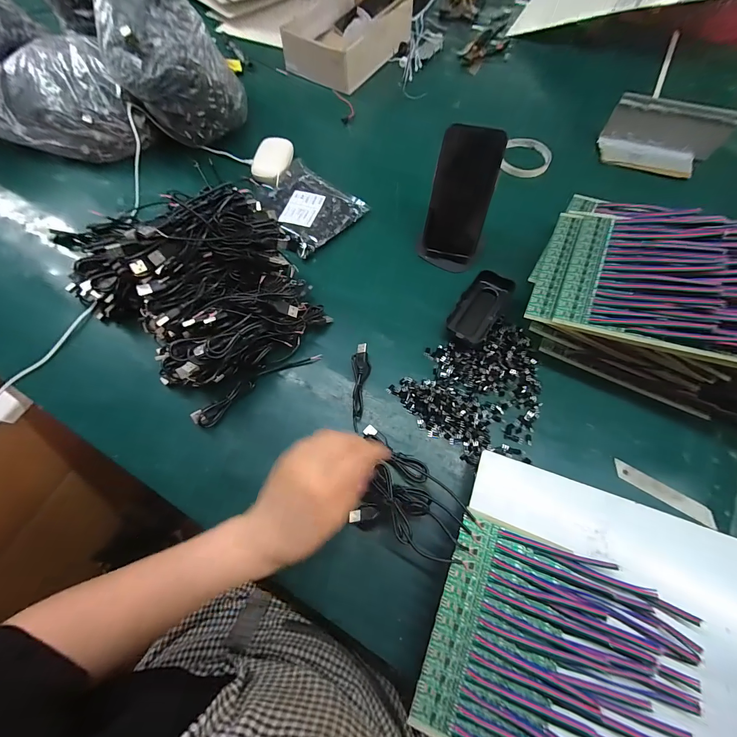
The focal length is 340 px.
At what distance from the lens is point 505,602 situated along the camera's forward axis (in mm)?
290

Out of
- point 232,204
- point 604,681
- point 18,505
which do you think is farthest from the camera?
point 18,505

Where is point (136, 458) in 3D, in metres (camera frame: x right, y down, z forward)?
(-0.258, 0.100, 0.377)

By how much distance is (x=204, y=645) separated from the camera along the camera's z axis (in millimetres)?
350

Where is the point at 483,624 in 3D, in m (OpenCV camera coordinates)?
(0.097, 0.214, 0.284)

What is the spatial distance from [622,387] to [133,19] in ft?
2.601

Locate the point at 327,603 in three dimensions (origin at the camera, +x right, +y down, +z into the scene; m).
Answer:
(-0.040, 0.231, 0.332)

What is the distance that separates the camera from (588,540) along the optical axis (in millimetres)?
307

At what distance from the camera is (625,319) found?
1.092ft

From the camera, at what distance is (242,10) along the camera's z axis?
725 millimetres

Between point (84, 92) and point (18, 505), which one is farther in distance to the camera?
point (18, 505)

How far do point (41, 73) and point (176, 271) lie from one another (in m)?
0.494

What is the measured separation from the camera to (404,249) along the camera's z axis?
0.497 metres

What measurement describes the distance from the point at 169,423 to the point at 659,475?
54.8cm

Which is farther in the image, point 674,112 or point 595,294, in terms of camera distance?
point 674,112

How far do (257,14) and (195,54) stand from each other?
1.343 ft

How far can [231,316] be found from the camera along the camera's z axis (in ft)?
1.233

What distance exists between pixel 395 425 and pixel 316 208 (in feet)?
1.123

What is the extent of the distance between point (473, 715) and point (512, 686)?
0.037 meters

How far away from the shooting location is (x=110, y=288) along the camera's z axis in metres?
0.421

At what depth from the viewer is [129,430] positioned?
38.7 cm

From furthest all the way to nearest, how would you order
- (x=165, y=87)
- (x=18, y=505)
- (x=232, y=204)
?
(x=18, y=505), (x=165, y=87), (x=232, y=204)

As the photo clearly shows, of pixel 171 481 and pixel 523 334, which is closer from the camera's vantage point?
pixel 171 481
